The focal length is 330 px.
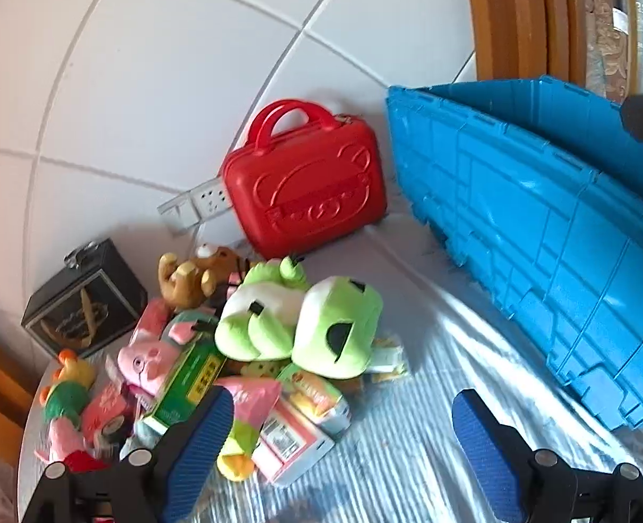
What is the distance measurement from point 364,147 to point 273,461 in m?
0.53

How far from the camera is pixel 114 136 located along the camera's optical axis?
0.52 m

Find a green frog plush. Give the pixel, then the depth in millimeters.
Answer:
[299,324], 366 millimeters

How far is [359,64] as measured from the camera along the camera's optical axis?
2.094 feet

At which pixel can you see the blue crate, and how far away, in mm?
[580, 242], 223 mm

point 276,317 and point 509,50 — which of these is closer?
point 276,317

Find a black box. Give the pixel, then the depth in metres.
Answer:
[86, 305], 0.543 metres

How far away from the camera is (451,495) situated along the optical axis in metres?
0.29

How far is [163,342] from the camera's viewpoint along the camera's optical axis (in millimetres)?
465

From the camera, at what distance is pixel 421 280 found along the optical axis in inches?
21.23

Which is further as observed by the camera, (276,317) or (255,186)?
(255,186)

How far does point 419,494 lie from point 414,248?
43.3 cm

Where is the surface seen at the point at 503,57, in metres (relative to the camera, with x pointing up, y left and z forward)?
(0.504, -0.415, 0.583)

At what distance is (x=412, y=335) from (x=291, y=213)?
0.995ft

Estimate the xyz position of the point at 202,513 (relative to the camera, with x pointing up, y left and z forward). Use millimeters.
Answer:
(-330, 169, 325)

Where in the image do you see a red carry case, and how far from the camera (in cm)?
(307, 194), 59.0 cm

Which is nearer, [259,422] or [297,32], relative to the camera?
[259,422]

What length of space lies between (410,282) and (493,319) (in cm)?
15.8

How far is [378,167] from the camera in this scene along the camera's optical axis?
61.6 centimetres

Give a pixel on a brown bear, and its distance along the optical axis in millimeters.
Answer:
(187, 276), 507 millimeters

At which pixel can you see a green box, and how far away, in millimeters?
(190, 380), 392 millimeters

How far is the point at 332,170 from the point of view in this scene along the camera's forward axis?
1.917 feet

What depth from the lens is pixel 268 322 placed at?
0.35 metres
